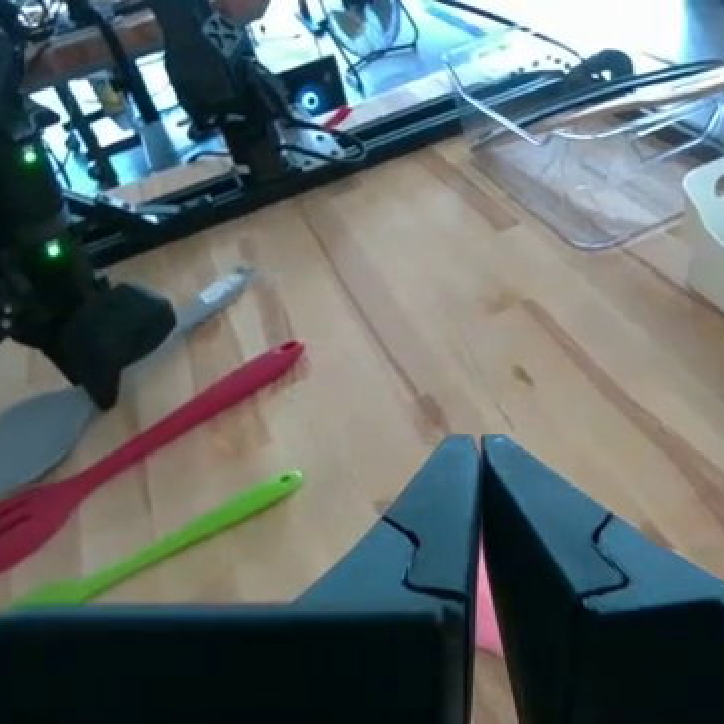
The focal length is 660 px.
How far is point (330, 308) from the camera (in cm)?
54.7
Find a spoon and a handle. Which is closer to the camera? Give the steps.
Spoon: pixel (13, 529), depth ≈ 42.5 cm
Handle: pixel (262, 371), depth ≈ 49.1 cm
Compare the depths: 42.5 < 49.1
Closer to the camera: spoon
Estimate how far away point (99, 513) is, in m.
0.429
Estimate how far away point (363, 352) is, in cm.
49.8
